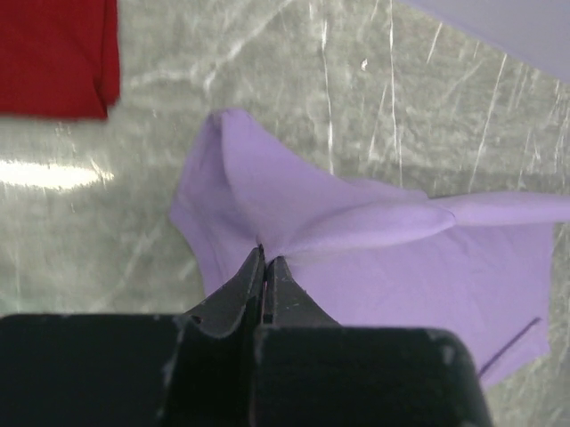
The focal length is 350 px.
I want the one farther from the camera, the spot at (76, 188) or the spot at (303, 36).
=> The spot at (303, 36) is farther.
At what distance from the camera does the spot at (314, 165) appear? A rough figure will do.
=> The depth is 381mm.
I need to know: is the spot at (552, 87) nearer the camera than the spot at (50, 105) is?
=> nope
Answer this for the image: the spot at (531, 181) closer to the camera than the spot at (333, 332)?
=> nope
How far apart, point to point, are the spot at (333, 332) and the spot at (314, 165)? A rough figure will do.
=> 355mm
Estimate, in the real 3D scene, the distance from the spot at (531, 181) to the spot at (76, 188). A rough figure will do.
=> About 665mm apart.
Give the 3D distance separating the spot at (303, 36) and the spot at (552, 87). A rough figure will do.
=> Best guess: 506mm.
